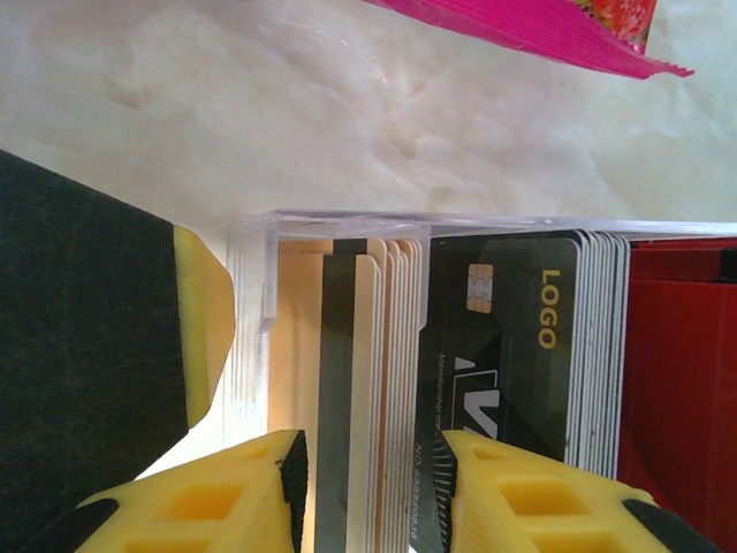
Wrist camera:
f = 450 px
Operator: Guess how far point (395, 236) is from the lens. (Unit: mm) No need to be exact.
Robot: About 91 mm from the camera.
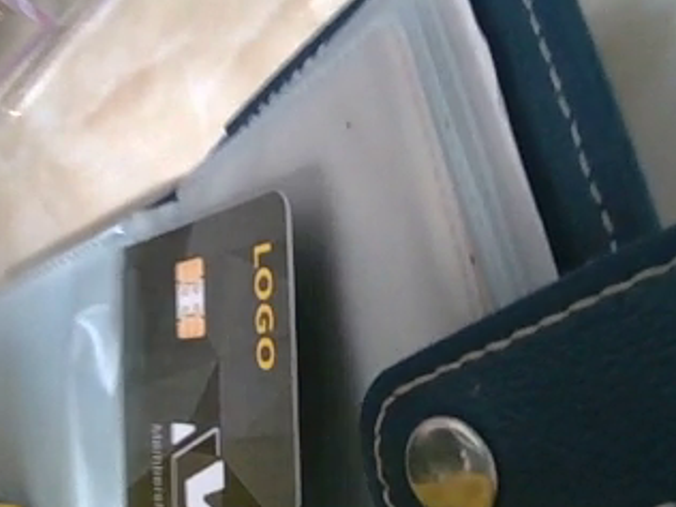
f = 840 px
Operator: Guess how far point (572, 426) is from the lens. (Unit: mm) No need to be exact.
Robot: About 71 mm from the camera.
